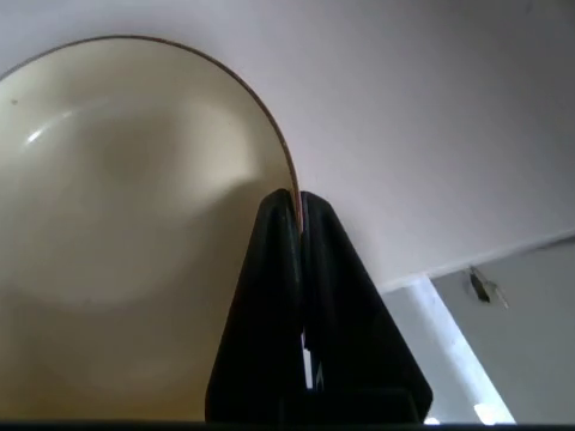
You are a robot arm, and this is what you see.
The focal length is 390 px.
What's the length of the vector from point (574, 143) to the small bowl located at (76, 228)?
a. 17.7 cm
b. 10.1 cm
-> a
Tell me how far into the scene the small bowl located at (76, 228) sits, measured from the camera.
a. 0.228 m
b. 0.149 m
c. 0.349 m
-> b
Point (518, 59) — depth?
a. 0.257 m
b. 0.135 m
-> b
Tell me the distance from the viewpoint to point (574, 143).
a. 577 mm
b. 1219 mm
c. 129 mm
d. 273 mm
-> c
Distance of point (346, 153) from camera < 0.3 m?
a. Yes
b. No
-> a
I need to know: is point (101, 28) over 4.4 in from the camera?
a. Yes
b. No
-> a
